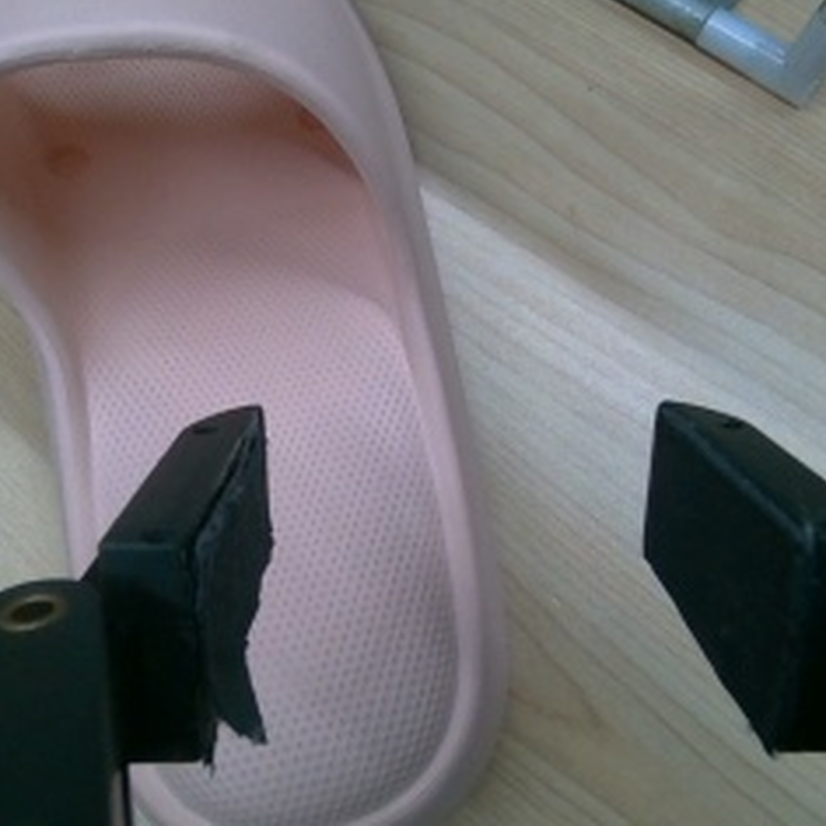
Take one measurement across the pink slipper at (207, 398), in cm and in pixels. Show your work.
True size ≈ 8.5 cm
Edges: (54, 434), (446, 343)
Size in the image = √((446 − 54)² + (434 − 343)²) = 402 px
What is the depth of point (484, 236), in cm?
20.6
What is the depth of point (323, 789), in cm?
13.7
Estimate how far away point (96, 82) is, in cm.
19.7
